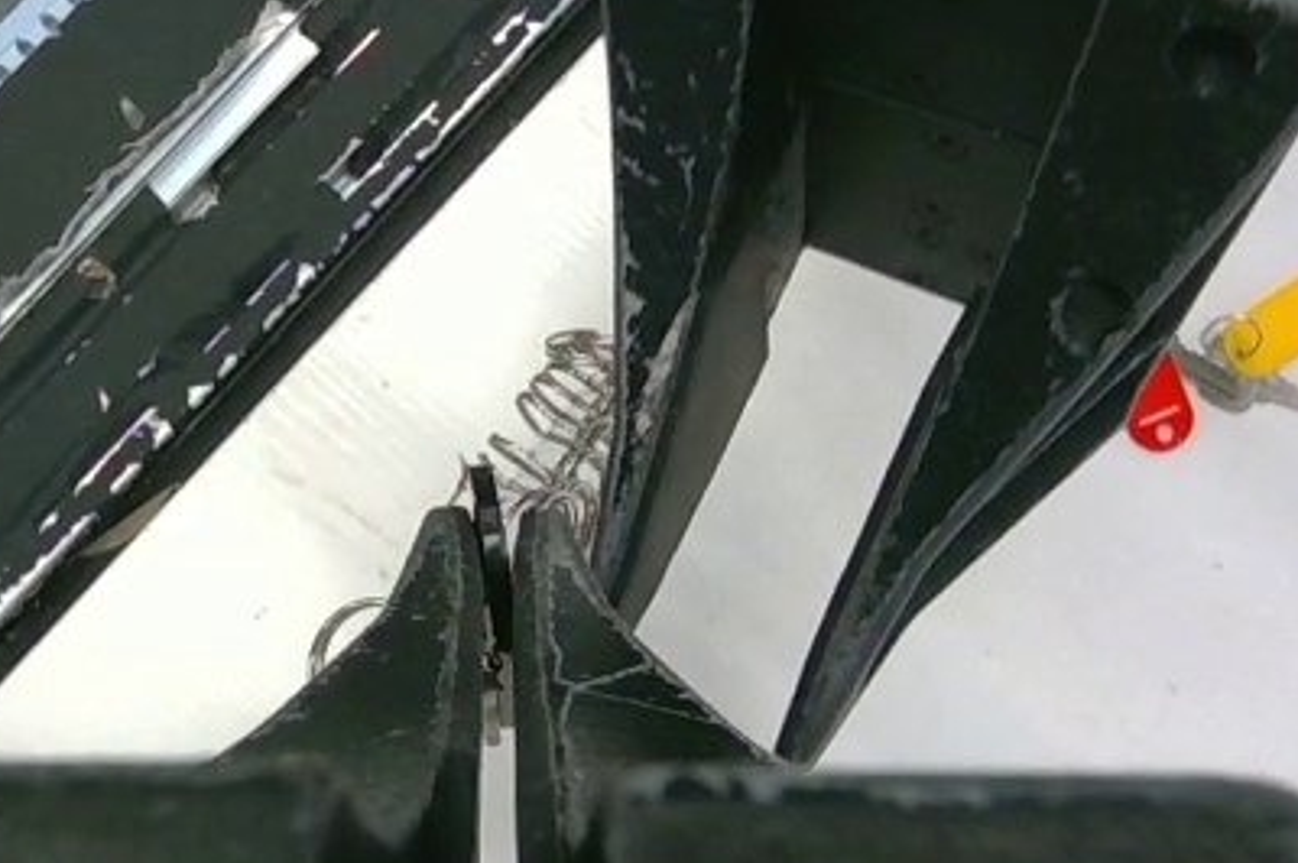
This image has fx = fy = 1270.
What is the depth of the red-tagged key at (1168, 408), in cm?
41.2
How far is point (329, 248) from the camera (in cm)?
40.0
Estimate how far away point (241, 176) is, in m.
0.40
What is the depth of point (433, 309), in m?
0.40
